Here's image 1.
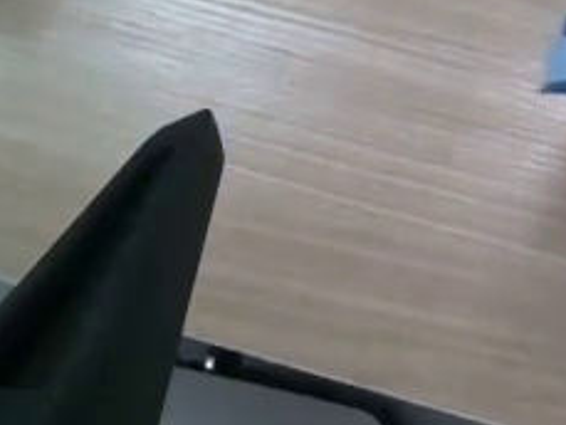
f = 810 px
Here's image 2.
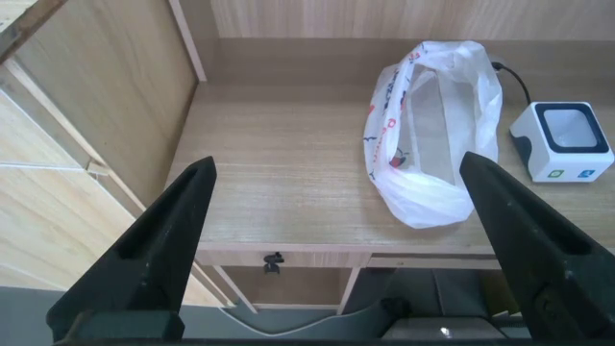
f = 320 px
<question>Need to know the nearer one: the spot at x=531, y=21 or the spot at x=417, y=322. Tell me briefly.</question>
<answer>The spot at x=531, y=21 is the nearer one.</answer>
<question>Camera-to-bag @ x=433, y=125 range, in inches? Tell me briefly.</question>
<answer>Depth: 21.5 inches.</answer>
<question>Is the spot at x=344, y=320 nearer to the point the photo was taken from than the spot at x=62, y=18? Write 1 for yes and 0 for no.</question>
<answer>0</answer>
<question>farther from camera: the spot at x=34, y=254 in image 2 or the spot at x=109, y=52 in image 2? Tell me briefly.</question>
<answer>The farther one is the spot at x=34, y=254 in image 2.</answer>
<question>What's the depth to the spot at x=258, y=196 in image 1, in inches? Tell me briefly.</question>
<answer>About 13.1 inches from the camera.</answer>
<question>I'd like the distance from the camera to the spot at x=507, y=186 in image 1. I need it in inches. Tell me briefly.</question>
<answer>Roughly 12.0 inches.</answer>
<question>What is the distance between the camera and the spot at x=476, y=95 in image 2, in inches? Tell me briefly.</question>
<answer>Depth: 21.0 inches.</answer>
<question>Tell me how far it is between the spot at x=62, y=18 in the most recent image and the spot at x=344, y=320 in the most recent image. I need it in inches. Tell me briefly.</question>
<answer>Roughly 39.8 inches in a straight line.</answer>
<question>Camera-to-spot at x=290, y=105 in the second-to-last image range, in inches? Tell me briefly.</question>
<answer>13.2 inches or so.</answer>
